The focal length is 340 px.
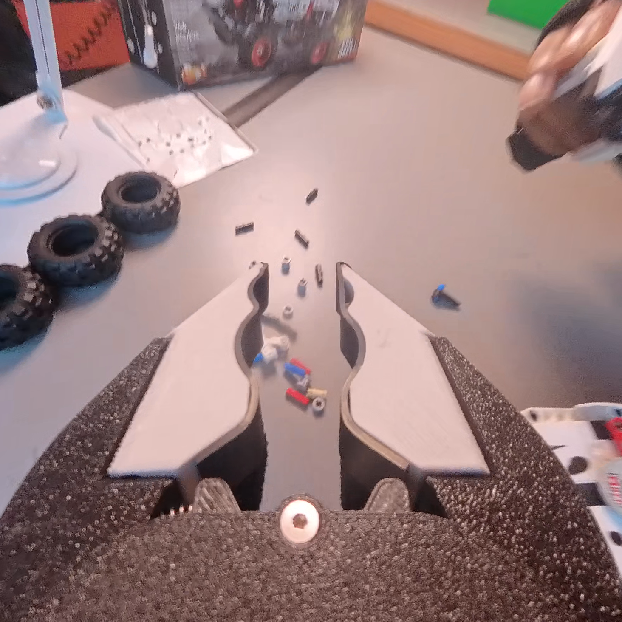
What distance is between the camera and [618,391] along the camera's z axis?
252 mm

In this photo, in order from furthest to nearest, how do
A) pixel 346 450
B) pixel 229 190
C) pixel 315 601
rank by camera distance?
1. pixel 229 190
2. pixel 346 450
3. pixel 315 601

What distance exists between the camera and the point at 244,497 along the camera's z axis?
0.185m

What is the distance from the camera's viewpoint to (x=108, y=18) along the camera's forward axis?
149.7 centimetres

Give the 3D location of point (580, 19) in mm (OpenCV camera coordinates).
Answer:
(123, -133, 155)

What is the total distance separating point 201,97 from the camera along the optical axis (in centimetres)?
36.9

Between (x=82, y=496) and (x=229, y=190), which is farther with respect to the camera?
(x=229, y=190)

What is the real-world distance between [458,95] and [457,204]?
9.33 inches

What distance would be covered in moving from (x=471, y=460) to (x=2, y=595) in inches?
3.01

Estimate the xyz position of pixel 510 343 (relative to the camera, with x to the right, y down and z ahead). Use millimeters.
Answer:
(152, 24, 263)

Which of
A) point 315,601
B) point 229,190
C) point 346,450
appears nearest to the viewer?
point 315,601

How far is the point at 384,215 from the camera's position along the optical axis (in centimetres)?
32.1

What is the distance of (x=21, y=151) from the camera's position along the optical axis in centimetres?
28.6

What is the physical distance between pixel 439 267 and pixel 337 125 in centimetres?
21.8

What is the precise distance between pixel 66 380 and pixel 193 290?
94mm

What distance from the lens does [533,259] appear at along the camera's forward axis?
31.5 cm

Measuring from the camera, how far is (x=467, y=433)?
0.071 m

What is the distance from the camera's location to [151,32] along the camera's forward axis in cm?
35.3

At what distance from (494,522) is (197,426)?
0.185ft

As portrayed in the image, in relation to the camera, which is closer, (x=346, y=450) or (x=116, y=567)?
(x=116, y=567)

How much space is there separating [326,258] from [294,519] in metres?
0.242

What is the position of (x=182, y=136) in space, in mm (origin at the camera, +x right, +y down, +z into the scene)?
(-127, -173, 336)

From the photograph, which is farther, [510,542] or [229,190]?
[229,190]
